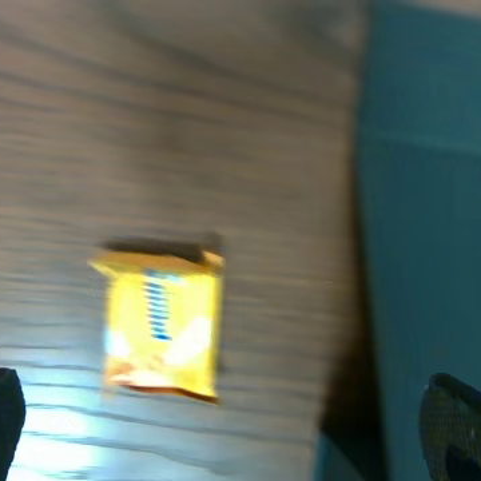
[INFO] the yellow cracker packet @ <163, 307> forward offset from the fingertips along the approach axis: 97 mm.
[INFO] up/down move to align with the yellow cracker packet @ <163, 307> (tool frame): 44 mm down.
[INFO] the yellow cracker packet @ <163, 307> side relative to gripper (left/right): Left.
